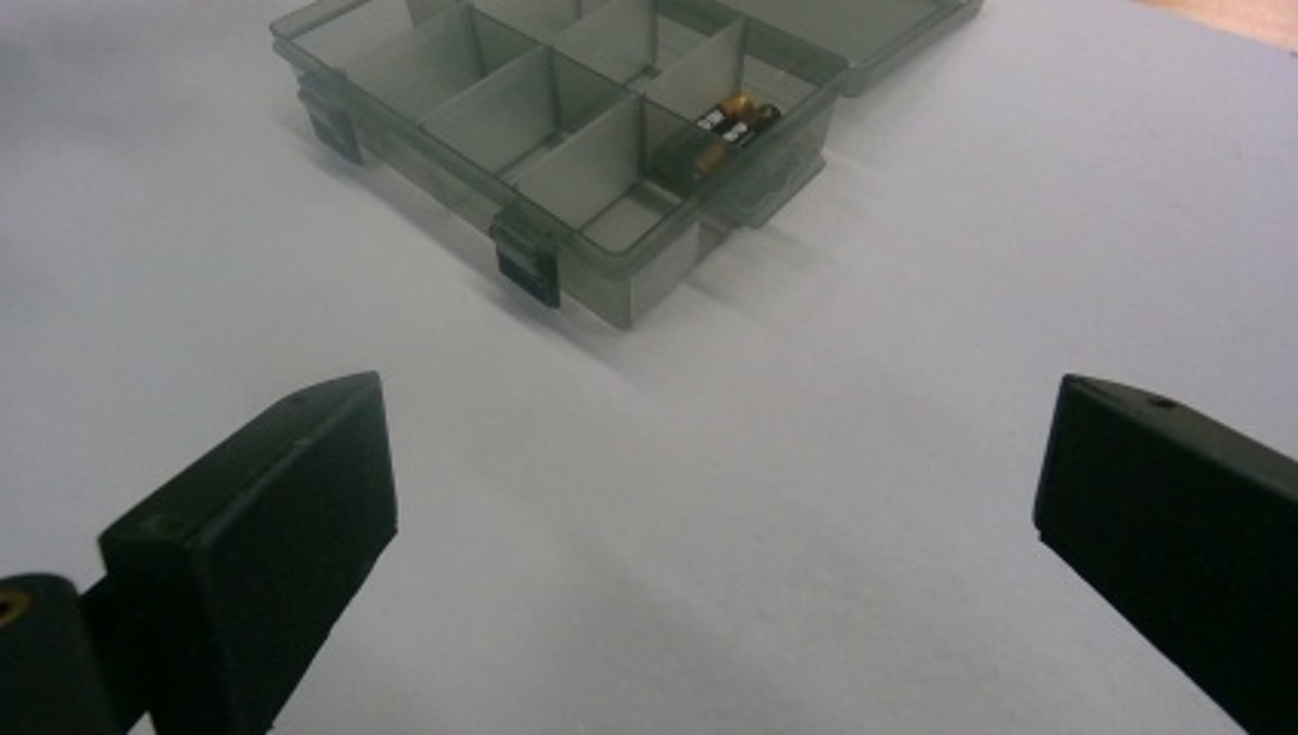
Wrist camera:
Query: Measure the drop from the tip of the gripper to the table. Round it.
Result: around 4 inches
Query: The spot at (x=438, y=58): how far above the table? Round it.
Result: around 1 inch
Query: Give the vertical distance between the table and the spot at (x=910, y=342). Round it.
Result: around 0 inches
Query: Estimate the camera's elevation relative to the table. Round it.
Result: around 8 inches
